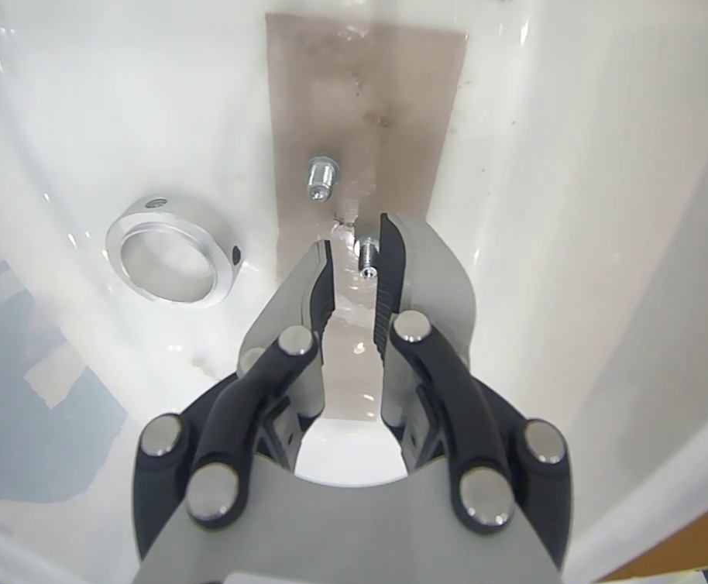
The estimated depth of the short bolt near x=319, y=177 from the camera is 12.8 cm.
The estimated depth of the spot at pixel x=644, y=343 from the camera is 20.1 cm.
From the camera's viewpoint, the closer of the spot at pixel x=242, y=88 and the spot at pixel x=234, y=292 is the spot at pixel x=242, y=88.
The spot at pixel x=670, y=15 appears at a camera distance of 9.7 cm.
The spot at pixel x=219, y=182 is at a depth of 13.3 cm.
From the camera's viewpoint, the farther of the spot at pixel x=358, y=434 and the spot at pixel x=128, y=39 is the spot at pixel x=358, y=434.
